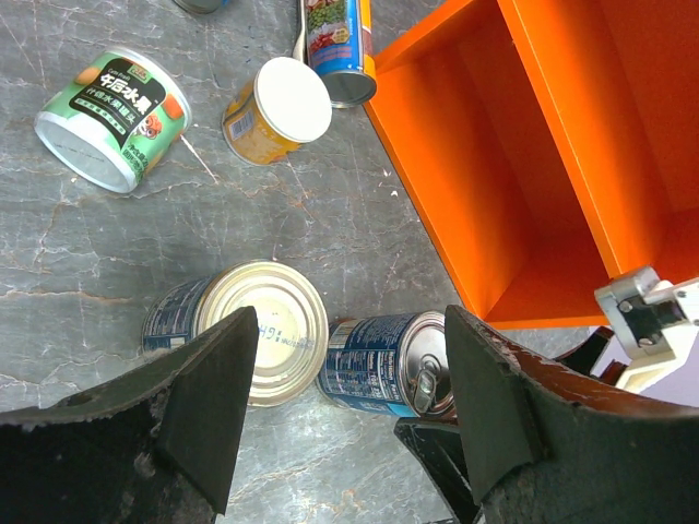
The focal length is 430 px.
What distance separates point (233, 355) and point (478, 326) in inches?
2.73

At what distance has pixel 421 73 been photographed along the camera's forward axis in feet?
1.760

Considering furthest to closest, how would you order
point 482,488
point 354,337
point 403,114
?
point 403,114, point 354,337, point 482,488

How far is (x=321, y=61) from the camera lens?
1.301 feet

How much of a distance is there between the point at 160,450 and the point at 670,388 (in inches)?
33.35

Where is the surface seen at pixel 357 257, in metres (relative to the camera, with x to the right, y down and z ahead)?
(0.002, -0.004, 0.440)

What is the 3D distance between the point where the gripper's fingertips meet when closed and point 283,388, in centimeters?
11.5

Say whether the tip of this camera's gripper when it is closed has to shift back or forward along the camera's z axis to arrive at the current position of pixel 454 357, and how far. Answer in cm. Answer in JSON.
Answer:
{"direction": "back", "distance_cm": 1.8}

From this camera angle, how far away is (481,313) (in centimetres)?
53.9

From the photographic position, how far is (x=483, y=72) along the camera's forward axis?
0.604 m

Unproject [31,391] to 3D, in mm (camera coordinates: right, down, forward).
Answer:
(-198, 79, 256)

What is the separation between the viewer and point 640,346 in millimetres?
210

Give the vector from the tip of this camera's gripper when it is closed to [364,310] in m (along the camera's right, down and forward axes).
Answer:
(0.011, 0.031, 0.285)

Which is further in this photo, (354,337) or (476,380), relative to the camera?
(354,337)

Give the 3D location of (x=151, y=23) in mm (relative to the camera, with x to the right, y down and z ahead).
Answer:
(-165, -191, 339)

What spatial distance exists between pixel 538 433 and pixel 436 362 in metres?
0.268

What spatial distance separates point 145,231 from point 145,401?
26.9 cm

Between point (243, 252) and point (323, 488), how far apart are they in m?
0.218

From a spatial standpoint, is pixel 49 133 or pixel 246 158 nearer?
pixel 49 133

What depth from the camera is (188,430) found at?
88mm

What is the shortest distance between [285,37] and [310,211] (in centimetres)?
17.9

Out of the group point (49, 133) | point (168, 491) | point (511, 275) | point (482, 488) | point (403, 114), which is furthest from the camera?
point (511, 275)

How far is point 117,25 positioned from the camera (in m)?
0.322

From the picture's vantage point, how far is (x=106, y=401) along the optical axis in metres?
0.075

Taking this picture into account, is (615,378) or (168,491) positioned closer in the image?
(168,491)

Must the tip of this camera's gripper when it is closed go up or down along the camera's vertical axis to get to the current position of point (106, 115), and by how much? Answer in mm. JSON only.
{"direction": "up", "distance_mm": 105}

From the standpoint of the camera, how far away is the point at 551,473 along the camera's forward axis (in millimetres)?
66
